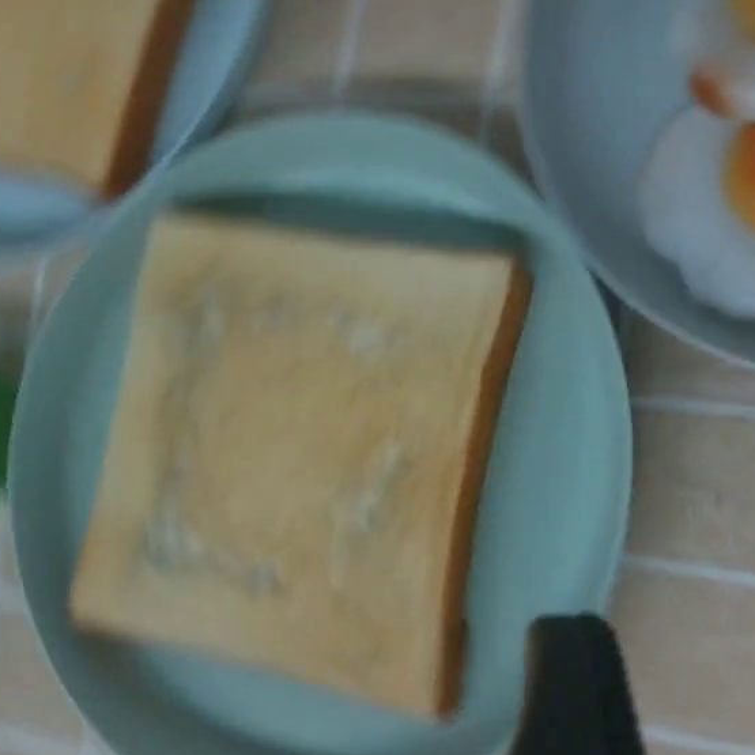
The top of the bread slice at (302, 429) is 28 mm above the table.
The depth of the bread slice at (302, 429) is 324 mm.
